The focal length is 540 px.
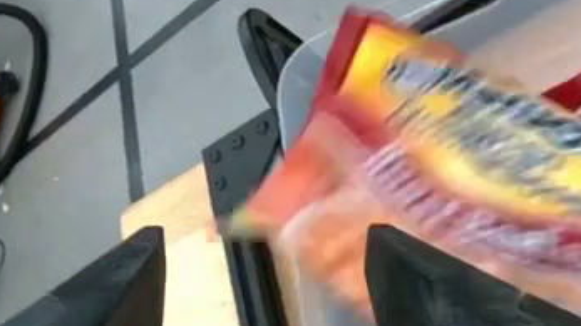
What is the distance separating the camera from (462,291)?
78mm

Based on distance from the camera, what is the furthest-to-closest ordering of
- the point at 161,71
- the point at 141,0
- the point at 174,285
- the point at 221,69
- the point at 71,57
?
1. the point at 71,57
2. the point at 141,0
3. the point at 161,71
4. the point at 221,69
5. the point at 174,285

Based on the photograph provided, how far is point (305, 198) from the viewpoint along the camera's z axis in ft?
0.686

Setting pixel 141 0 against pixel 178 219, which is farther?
pixel 141 0

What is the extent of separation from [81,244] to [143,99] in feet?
1.777

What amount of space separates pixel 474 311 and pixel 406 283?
0.019 meters

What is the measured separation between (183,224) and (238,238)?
0.068 m

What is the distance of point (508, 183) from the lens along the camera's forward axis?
185 millimetres

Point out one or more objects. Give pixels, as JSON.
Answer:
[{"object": "orange-yellow Maruchan packet", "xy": [488, 164]}]

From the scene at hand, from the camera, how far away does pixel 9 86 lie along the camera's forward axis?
7.659ft

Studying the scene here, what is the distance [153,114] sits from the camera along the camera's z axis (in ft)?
5.648

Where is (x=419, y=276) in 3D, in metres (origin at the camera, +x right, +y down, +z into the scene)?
(0.020, 0.018, 0.087)

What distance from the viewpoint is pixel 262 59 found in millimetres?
313

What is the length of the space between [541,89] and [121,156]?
1.660 m

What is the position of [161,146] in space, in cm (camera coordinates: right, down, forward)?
(-40.5, -5.3, 165.8)

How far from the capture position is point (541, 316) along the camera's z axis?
0.071 meters

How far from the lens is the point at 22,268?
1970mm
